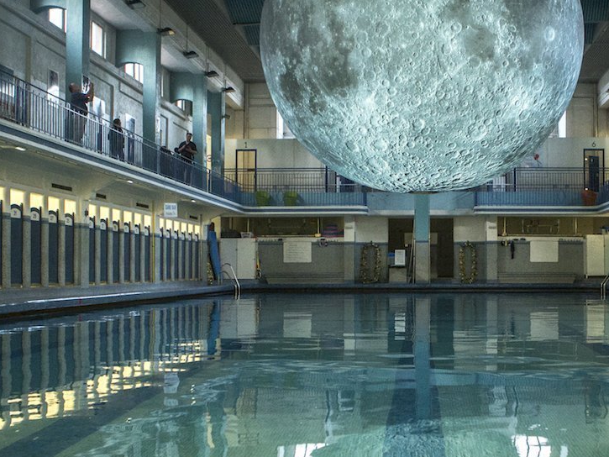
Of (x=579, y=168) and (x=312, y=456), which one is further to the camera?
(x=579, y=168)

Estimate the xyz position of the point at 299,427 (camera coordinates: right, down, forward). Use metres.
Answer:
(-0.02, 1.05, 3.80)

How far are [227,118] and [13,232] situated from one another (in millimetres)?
18477

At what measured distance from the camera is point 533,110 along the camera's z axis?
287 centimetres

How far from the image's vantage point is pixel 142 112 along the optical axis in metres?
27.5

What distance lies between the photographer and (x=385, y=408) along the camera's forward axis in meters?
4.27

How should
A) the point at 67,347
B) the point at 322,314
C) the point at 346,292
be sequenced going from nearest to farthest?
1. the point at 67,347
2. the point at 322,314
3. the point at 346,292

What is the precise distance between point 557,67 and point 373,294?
22333mm

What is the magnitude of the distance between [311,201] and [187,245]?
559 cm

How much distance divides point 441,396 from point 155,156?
68.7 ft

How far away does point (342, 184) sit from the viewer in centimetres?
3318

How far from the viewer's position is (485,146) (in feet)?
9.66

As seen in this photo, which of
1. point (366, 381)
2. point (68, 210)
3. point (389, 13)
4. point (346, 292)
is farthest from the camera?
point (346, 292)

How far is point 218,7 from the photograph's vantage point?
24.4 m

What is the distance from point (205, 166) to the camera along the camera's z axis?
29962mm

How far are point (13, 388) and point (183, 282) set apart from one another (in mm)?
23614

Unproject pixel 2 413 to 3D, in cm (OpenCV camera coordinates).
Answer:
(-170, 107, 443)

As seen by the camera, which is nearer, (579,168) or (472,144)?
(472,144)

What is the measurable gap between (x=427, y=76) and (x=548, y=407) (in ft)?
7.68

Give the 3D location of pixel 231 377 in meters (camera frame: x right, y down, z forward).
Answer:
(-0.54, 1.15, 5.67)

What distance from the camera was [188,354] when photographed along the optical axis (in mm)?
7349

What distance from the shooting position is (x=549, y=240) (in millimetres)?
31206

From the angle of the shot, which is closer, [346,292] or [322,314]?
[322,314]
